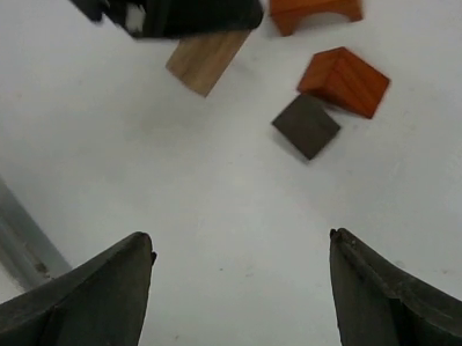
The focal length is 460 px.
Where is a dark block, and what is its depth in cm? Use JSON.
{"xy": [303, 123], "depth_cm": 29.1}
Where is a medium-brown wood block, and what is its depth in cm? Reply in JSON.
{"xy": [339, 78], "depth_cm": 28.1}
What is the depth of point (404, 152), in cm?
28.1
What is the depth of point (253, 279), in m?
0.302
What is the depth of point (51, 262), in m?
0.371
